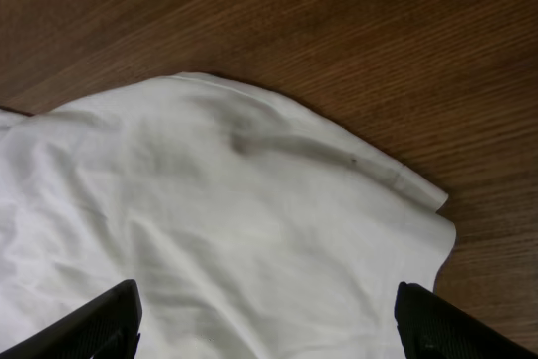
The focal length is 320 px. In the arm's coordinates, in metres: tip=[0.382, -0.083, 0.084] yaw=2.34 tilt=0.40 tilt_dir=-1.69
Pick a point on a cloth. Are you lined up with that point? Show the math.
Cloth: pixel (208, 199)
Going straight down, the gripper lands at: (318, 220)
Error right in the picture: about -0.070 m
Error up in the picture: about 0.008 m
Picture right, in the arm's axes = (cos(yaw), sin(yaw)) = (cos(2.34), sin(2.34)) = (-0.696, 0.718)
Picture up, in the arm's axes = (-sin(yaw), cos(yaw)) = (-0.718, -0.696)
Move = error right * picture right + error up * picture up = -0.070 * (-0.696, 0.718) + 0.008 * (-0.718, -0.696) = (0.043, -0.056) m
New position = tip + move = (0.382, -0.083) + (0.043, -0.056) = (0.425, -0.139) m
Distance to move = sqrt(0.043^2 + (-0.056)^2) = 0.071 m
Lined up (within 0.02 m)? 0.071 >= 0.02, so no
